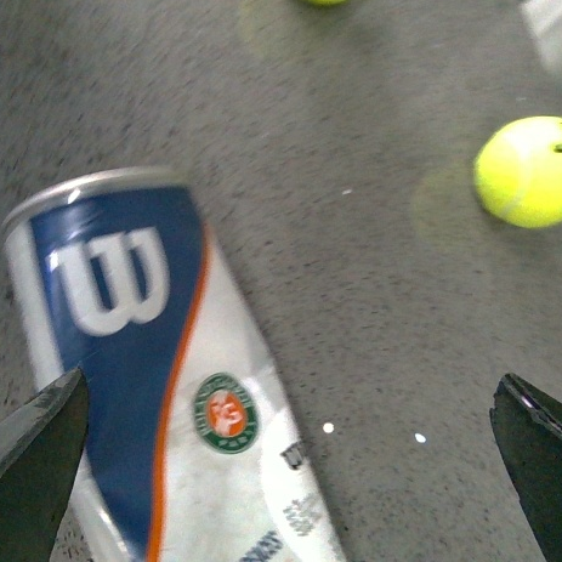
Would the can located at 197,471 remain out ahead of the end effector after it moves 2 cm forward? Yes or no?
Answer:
yes
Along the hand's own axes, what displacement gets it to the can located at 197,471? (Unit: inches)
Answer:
Shift 0.9 in to the left, 2.7 in down and 1.3 in forward.
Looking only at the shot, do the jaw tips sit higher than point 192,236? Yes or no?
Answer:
No.
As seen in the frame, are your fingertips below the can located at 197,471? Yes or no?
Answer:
No.
